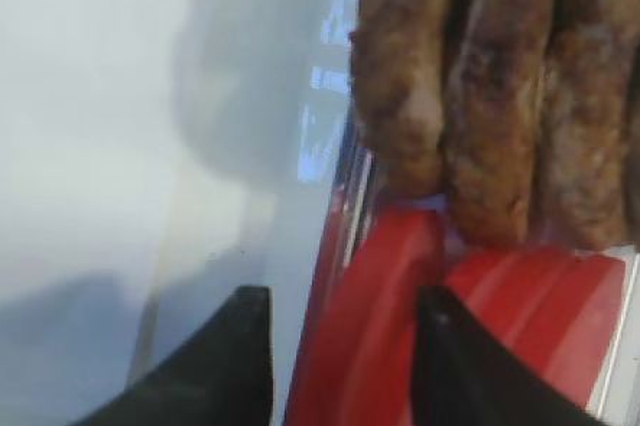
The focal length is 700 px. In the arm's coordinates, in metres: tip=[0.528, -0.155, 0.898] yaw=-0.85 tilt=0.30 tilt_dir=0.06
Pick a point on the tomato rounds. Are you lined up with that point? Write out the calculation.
Tomato rounds: at (366, 419)
Where the gripper would land: (342, 334)
Error right in the image: about 0.004 m
Error up in the image: about -0.014 m
Image right, in the arm's axes = (cos(yaw), sin(yaw)) = (cos(-0.85), sin(-0.85)) = (0.660, -0.751)
Image up, in the arm's axes = (-sin(yaw), cos(yaw)) = (0.751, 0.660)
Move = error right * image right + error up * image up = 0.004 * (0.660, -0.751) + (-0.014) * (0.751, 0.660) = (-0.008, -0.012) m
New position = tip + move = (0.528, -0.155) + (-0.008, -0.012) = (0.520, -0.167) m
Length of the move = sqrt((-0.008)^2 + (-0.012)^2) = 0.014 m
Lined up (within 0.02 m)? 0.014 < 0.02, so yes
